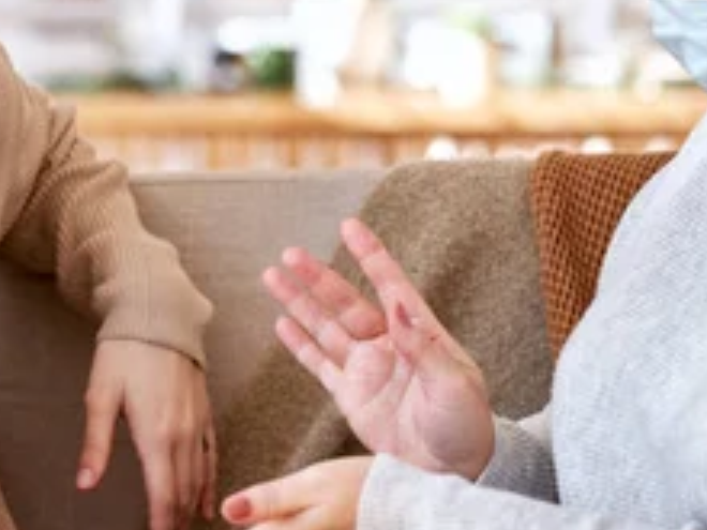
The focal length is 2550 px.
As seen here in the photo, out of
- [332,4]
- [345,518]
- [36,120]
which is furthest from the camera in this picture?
[332,4]

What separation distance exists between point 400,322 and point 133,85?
9.48ft

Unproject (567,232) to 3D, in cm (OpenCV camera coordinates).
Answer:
(16, -2, 193)

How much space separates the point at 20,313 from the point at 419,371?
512mm

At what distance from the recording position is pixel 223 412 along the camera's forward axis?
6.58 ft

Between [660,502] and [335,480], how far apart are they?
0.68 ft

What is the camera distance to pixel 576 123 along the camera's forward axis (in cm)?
363

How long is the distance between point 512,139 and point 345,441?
174 cm

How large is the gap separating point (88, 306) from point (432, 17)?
454 cm

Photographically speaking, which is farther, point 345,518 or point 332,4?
point 332,4

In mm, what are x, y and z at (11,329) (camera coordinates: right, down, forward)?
(-271, 51, 2012)

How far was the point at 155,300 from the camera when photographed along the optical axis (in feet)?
6.10

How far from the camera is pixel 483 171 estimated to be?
2005 millimetres

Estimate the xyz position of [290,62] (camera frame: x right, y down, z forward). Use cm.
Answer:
(-11, -37, 462)

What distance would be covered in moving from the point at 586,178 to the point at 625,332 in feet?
1.28

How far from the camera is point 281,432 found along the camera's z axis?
1978mm

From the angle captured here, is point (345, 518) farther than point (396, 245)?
No

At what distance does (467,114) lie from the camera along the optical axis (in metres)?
3.66

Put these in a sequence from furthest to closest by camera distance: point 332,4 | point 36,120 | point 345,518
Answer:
point 332,4
point 36,120
point 345,518

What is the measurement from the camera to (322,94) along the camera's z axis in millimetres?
4365

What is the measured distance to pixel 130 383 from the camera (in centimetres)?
182

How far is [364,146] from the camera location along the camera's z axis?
12.5 feet

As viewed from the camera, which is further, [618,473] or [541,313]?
[541,313]
